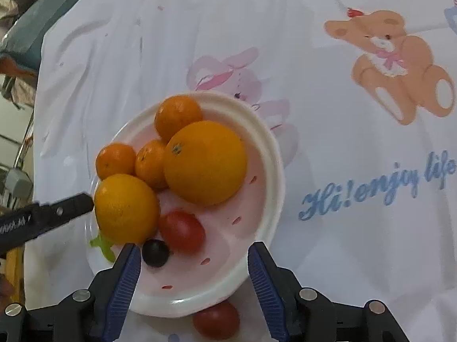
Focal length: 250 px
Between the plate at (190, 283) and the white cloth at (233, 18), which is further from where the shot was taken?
It would be the white cloth.
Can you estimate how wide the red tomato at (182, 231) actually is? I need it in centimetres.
Around 3.0 centimetres across.
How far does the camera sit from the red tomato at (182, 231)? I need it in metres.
Roughly 0.178 metres from the viewpoint.
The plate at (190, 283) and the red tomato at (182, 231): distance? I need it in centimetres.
That's roughly 4.1 centimetres.
